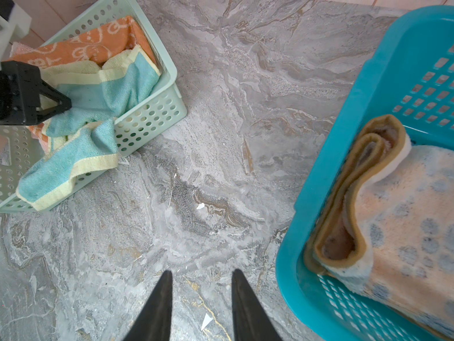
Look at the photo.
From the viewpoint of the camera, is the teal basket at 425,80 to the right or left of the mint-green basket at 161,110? right
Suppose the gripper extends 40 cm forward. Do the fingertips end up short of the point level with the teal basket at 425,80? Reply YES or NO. NO.
